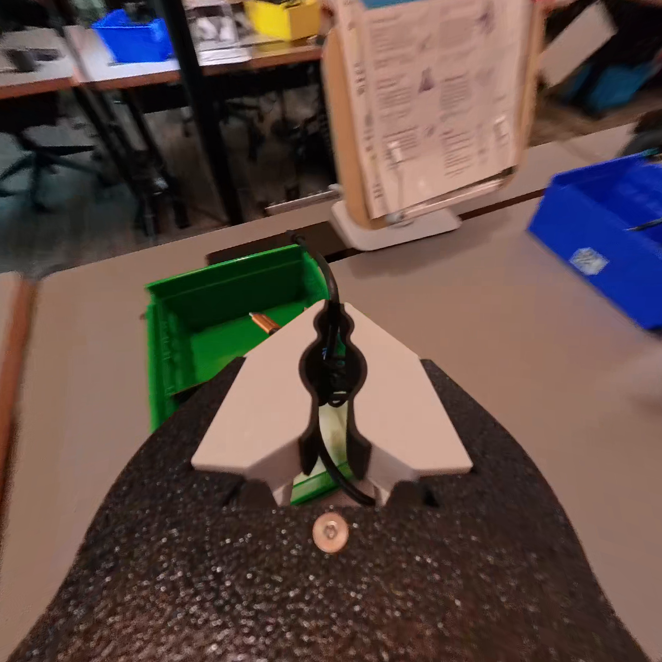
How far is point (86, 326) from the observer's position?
0.451 meters

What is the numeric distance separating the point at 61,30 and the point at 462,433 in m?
1.624

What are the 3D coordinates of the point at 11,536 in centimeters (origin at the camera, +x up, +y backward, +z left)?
(-21.5, -30.1, 33.5)

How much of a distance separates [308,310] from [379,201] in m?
0.355

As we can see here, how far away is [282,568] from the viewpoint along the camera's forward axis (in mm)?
45

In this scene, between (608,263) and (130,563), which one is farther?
(608,263)

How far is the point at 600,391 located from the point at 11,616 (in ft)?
2.291

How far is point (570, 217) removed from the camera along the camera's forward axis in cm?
48.1

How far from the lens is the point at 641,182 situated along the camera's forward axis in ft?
1.757

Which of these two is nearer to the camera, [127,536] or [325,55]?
[127,536]

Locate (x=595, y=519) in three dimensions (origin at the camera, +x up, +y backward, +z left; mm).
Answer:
(-203, -306, -286)

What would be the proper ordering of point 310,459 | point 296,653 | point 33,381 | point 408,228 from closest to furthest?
1. point 296,653
2. point 310,459
3. point 33,381
4. point 408,228

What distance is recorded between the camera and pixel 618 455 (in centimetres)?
34.2

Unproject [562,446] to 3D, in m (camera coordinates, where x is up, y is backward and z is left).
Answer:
(-0.140, -0.348, -0.283)

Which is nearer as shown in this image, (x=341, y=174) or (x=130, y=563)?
(x=130, y=563)

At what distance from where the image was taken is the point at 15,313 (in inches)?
17.22

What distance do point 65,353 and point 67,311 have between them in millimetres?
87

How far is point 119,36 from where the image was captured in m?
1.109

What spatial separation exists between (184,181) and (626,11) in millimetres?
3477

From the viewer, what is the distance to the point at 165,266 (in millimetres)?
524

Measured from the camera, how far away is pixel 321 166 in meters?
2.073

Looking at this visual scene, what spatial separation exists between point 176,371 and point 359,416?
0.335 metres

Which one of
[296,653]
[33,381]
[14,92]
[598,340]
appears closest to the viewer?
[296,653]
